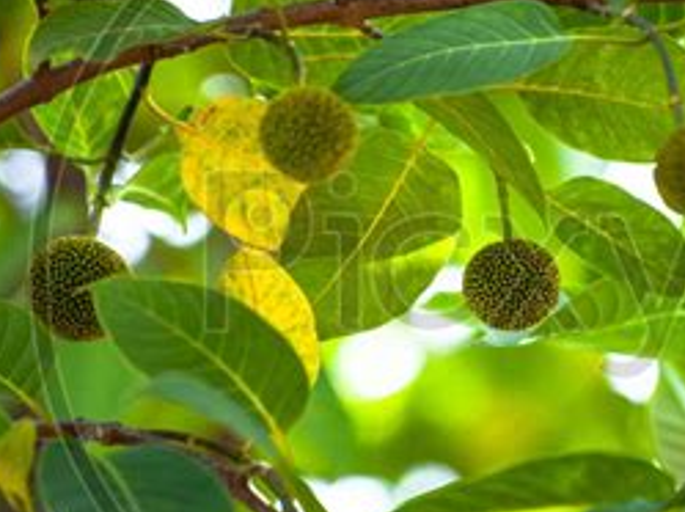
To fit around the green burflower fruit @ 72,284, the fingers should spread 1.5in.
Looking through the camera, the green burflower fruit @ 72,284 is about 47.5in away.
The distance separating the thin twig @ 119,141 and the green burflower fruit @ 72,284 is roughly 2.4in.
